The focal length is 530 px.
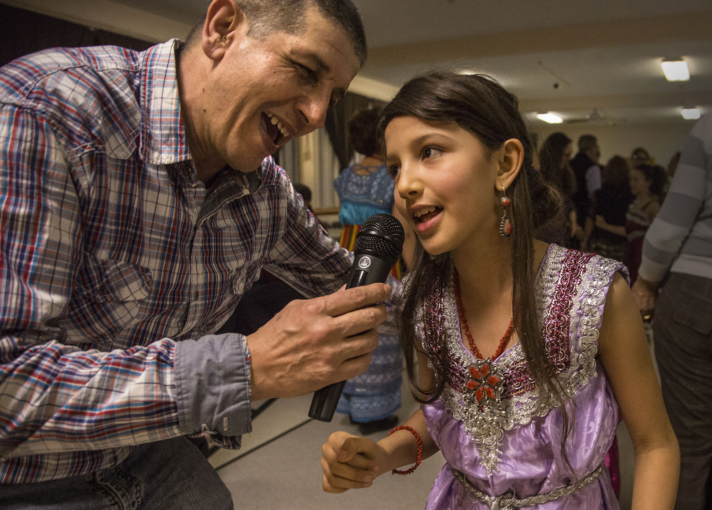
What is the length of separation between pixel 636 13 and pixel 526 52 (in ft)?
4.31

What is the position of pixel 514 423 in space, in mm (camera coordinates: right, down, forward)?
(301, 319, 1002)

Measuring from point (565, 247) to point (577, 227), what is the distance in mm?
2424

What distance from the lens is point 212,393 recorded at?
2.48ft

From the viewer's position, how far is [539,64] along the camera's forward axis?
7578 mm

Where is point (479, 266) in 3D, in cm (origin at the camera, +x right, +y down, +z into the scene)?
(25, 2, 109)

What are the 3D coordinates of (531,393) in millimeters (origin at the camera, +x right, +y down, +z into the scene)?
(333, 262, 1001)

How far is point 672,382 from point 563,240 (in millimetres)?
894

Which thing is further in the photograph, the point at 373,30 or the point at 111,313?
the point at 373,30

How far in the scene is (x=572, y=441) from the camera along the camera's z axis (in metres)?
0.99

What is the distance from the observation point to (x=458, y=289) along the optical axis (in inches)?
45.7

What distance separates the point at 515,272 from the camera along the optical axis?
104 centimetres

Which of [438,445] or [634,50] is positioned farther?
[634,50]

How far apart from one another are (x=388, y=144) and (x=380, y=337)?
2036 millimetres

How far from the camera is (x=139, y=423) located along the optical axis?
73 cm

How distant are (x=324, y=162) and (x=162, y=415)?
7.24 meters

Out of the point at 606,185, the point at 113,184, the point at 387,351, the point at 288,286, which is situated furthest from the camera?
the point at 606,185

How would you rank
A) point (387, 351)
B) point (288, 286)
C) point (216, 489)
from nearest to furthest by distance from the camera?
point (216, 489), point (288, 286), point (387, 351)

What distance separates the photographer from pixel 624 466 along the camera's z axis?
2576 mm

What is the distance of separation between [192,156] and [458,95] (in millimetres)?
520

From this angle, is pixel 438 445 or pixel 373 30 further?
pixel 373 30

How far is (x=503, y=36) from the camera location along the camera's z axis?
6.52 meters

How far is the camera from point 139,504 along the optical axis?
0.94 m
